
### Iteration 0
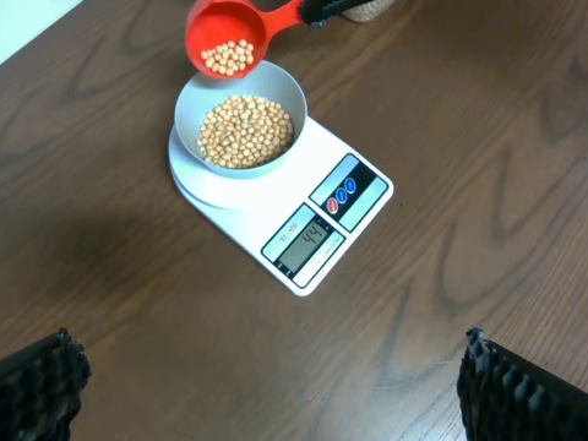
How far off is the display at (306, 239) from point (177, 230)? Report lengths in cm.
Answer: 13.6
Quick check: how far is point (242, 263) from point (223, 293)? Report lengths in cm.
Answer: 3.5

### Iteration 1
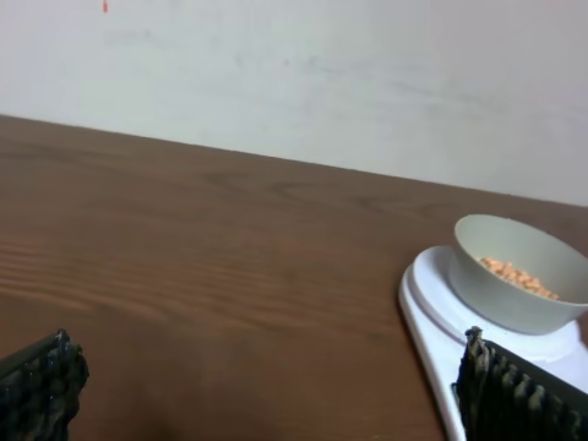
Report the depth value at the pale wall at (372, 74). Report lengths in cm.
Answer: 56.8
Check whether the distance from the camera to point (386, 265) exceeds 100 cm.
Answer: No.
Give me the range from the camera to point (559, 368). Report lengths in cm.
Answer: 32.3
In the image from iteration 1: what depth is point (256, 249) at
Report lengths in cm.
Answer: 41.0
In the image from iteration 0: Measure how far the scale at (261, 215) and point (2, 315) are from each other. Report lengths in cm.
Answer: 27.5
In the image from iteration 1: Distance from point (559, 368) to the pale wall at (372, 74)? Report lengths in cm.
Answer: 41.9
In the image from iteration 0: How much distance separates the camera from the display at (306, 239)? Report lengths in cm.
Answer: 39.2
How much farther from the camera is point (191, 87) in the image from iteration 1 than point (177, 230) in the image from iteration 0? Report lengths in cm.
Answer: 15.1
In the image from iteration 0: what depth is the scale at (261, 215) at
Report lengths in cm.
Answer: 39.4
